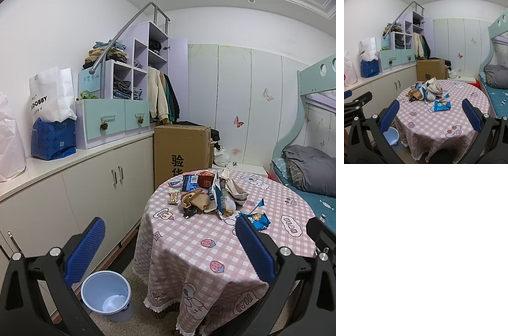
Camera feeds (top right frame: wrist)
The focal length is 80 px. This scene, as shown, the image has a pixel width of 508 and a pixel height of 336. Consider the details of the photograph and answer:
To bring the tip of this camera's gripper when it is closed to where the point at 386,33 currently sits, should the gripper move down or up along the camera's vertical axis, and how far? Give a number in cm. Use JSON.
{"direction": "up", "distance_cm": 71.6}

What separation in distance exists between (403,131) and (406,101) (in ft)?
0.647

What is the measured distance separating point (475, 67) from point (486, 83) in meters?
0.552

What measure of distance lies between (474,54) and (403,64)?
1.532 m

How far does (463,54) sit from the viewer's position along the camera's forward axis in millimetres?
1580

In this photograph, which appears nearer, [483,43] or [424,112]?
[424,112]

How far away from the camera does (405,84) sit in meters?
1.209

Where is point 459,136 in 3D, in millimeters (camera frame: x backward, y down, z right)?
(-200, 191, 111)

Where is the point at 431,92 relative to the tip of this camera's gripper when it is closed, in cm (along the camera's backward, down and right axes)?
(-28.3, 2.6, 1.9)

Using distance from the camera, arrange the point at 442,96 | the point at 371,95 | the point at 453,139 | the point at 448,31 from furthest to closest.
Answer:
the point at 448,31
the point at 442,96
the point at 453,139
the point at 371,95

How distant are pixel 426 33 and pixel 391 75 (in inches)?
56.45

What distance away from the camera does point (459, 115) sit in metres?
0.293

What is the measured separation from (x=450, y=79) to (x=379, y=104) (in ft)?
4.604

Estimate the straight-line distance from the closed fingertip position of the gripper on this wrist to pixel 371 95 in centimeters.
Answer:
12.4

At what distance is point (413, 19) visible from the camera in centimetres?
140.7

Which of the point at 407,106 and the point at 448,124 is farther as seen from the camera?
the point at 407,106

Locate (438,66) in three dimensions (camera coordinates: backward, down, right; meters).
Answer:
(-1.223, -0.246, 0.203)

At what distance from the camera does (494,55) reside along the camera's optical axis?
1212 millimetres

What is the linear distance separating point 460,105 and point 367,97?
0.384 m

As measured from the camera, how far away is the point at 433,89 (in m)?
0.433

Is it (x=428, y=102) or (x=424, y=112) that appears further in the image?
(x=428, y=102)

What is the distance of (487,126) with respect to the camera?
46mm

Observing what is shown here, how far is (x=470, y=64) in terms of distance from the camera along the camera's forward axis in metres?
1.586

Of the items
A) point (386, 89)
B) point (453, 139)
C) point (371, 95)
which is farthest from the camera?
point (386, 89)

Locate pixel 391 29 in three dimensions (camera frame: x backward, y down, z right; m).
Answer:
(-0.927, -0.803, -0.564)

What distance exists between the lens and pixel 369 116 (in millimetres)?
642

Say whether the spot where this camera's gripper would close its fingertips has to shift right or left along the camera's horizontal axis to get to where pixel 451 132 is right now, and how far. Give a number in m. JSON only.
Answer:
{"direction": "right", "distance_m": 0.077}
